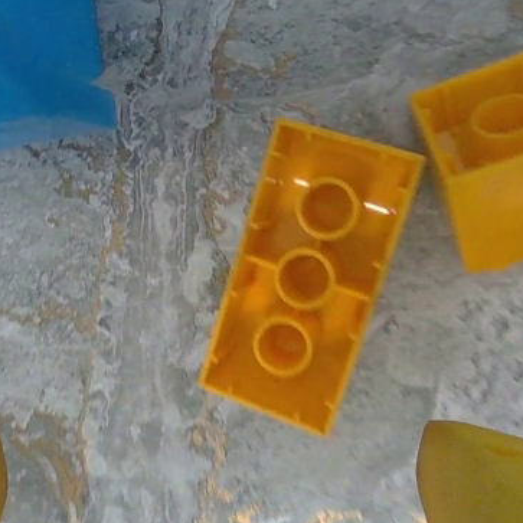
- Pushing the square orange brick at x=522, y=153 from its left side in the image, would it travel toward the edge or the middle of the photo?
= the edge
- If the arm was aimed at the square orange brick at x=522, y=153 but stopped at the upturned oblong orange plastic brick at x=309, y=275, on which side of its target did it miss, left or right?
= left
